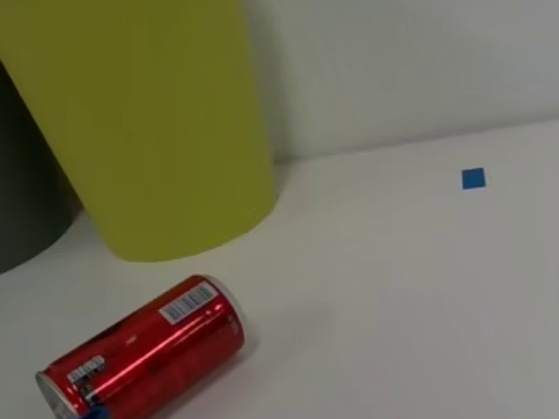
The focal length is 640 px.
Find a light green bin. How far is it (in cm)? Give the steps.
Location: (149, 95)
Edge pixels: (41, 130), (255, 77)
Span in pixels = √((255 − 41)² + (130 − 77)²) = 220 px
Real span ≈ 16.6 cm
Distance = focal length × real span / span in pixels = 640 × 16.6 / 220 = 48.3 cm
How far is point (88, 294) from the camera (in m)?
0.492
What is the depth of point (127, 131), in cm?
45.2
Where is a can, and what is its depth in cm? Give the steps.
Location: (142, 351)
Edge pixels: (120, 322), (171, 403)
Span in pixels = √((171 − 120)² + (403 − 322)²) = 96 px
Real span ≈ 5.1 cm
Distance = focal length × real span / span in pixels = 640 × 5.1 / 96 = 34.0 cm
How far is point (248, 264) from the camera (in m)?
0.481
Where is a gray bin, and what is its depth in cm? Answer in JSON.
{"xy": [0, 185], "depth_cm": 53.7}
